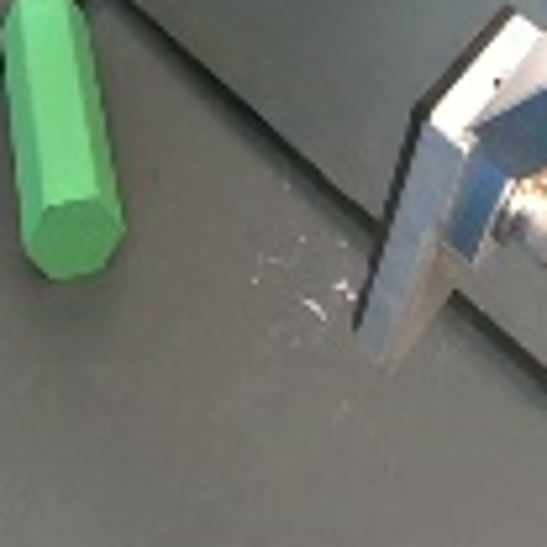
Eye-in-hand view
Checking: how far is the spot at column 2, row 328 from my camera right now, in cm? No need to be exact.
Around 33 cm.

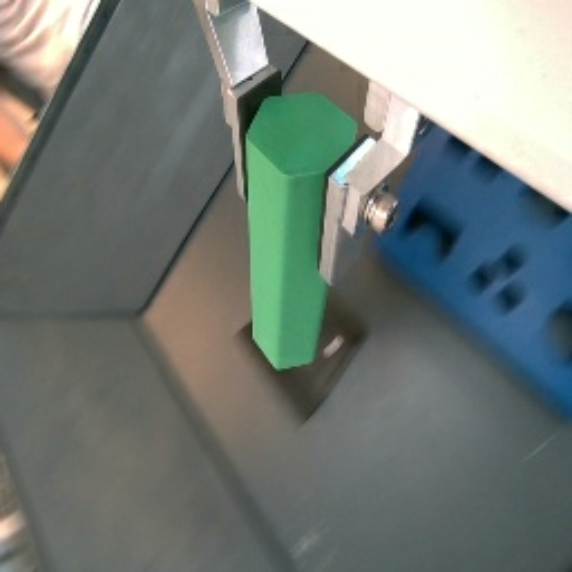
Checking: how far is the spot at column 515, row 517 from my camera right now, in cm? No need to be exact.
Around 35 cm.

